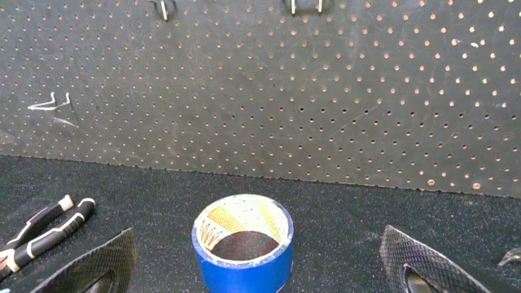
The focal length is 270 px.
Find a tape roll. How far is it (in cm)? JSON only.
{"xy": [248, 268], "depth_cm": 21.3}
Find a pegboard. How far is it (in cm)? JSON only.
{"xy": [359, 94], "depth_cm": 31.6}
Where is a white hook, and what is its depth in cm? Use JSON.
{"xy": [35, 107], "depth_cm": 42.3}
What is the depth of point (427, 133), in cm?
31.8
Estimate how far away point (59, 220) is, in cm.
33.1
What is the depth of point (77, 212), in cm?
33.6
